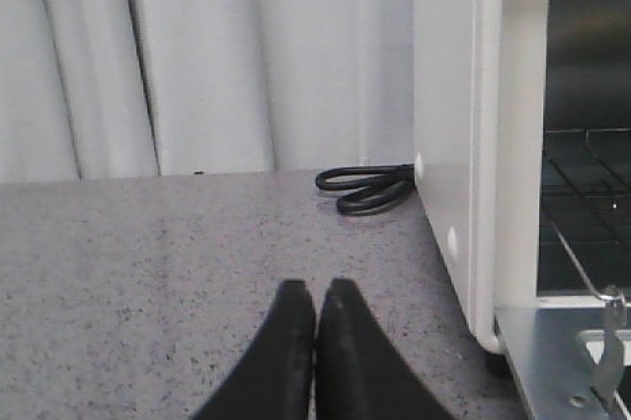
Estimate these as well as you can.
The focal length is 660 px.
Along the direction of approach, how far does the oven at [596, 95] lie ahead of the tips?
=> 30.7 cm
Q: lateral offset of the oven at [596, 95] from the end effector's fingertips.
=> right by 18.1 cm
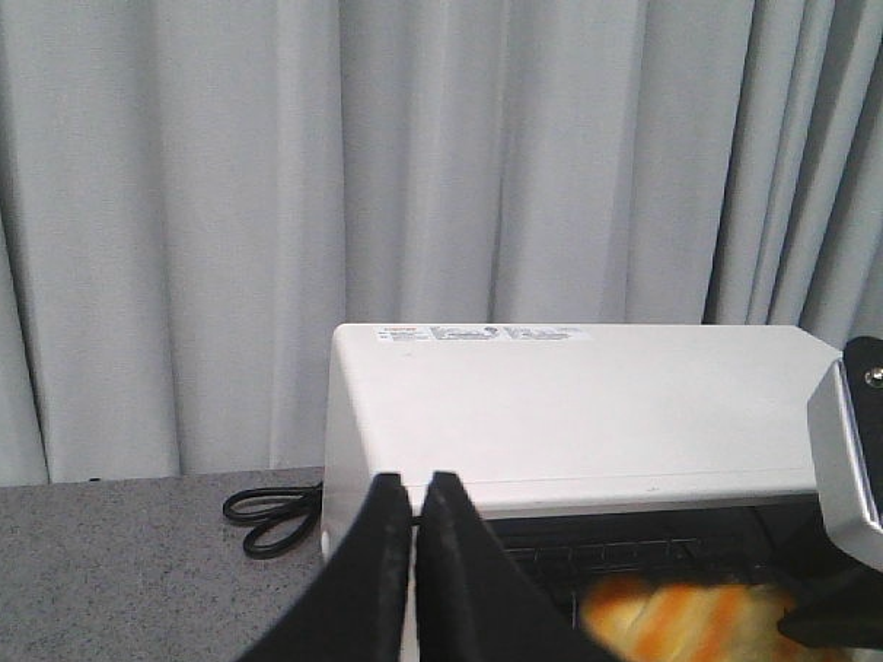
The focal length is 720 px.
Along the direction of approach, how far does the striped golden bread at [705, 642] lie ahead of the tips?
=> 17.5 cm
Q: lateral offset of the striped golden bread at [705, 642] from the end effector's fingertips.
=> right by 14.2 cm
